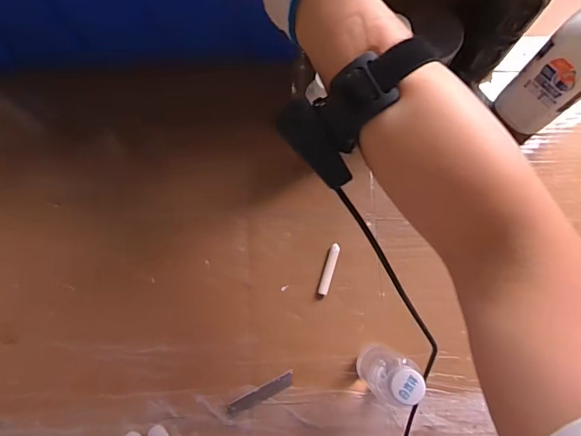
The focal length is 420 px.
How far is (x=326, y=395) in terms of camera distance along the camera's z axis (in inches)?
21.72

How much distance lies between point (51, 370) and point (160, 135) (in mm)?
365

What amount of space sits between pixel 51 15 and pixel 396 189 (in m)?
0.509

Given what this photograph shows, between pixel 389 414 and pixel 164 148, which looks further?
pixel 164 148

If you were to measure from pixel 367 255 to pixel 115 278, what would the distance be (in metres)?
0.362

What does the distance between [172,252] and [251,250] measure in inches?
4.46

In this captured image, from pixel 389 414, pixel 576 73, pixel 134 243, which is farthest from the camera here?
pixel 134 243

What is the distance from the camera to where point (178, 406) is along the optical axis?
1.813ft

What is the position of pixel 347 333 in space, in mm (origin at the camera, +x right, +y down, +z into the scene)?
(79, 159, 570)

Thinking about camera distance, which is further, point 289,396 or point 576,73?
point 289,396

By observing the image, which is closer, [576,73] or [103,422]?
[576,73]

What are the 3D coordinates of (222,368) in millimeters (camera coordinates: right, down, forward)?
(-91, 202, 556)

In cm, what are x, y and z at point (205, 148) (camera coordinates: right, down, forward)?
(-12.4, -10.1, 60.9)

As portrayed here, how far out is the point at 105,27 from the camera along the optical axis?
21.31 inches

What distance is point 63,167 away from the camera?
63.3cm

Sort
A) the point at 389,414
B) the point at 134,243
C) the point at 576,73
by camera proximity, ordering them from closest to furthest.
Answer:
1. the point at 576,73
2. the point at 389,414
3. the point at 134,243

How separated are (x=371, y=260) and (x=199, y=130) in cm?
31.0

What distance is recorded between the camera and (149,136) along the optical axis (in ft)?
2.015

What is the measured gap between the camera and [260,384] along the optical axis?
555 mm

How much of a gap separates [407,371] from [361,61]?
274mm

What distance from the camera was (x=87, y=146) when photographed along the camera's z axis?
632mm

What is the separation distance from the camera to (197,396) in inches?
21.84

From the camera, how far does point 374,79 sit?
0.251 metres
